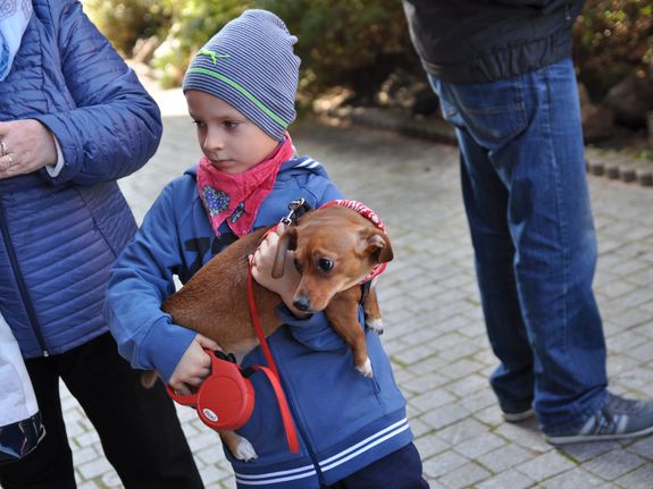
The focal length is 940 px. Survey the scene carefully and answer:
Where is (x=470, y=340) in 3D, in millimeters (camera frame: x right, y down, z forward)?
(769, 515, 5037)

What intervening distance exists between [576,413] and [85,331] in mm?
2057

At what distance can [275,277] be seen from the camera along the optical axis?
86.2 inches

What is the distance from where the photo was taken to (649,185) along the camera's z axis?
676cm

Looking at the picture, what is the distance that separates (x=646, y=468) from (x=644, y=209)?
3.04 m

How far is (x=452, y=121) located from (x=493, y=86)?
1.24 feet

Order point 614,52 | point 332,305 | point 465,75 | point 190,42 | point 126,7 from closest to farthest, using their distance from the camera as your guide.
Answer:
1. point 332,305
2. point 465,75
3. point 614,52
4. point 190,42
5. point 126,7

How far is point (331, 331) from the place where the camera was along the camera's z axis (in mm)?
2352

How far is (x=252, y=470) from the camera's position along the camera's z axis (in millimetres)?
2478

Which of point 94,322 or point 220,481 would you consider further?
point 220,481

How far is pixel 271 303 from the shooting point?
2.31 m

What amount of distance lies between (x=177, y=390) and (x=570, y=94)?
2053 mm

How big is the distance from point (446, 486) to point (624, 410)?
0.79 m

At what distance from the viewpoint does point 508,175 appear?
12.0 ft

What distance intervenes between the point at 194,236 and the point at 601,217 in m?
4.49

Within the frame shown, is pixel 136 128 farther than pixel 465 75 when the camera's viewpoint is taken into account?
No

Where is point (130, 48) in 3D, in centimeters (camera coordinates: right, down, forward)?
(-340, -340, 1633)

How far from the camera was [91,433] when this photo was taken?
15.4ft

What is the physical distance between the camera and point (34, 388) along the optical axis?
9.58 ft

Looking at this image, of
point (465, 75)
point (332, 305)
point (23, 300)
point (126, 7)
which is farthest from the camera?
point (126, 7)

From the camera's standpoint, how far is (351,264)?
2.17m

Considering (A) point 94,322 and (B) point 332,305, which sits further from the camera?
(A) point 94,322

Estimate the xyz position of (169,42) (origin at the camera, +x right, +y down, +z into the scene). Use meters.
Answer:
(-2.18, -2.81, 13.13)
